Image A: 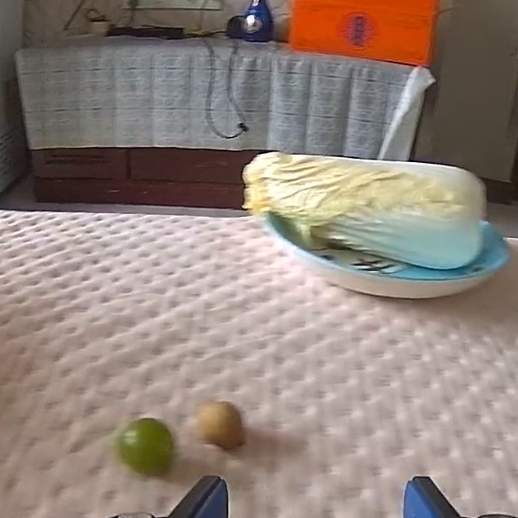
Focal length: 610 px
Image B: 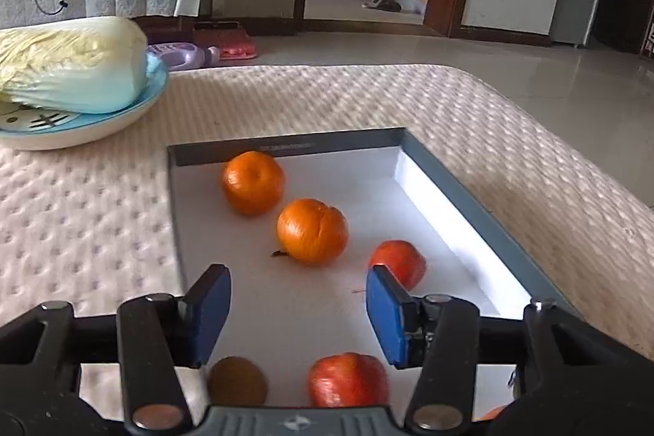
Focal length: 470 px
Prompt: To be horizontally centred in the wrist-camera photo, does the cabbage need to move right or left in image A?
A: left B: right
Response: A

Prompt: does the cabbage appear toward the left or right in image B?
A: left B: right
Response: A

